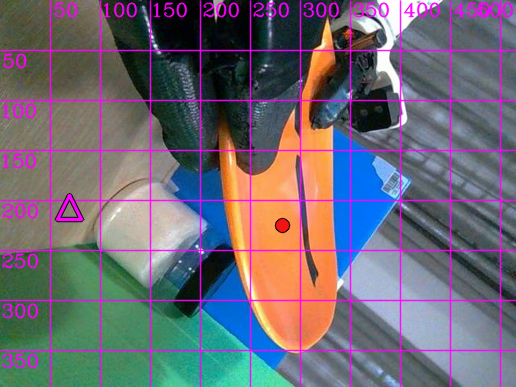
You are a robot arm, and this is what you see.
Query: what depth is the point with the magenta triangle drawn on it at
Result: 0.344 meters
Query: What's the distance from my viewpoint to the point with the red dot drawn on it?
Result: 0.175 meters
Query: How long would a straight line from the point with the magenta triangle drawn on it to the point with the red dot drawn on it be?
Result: 0.272 meters
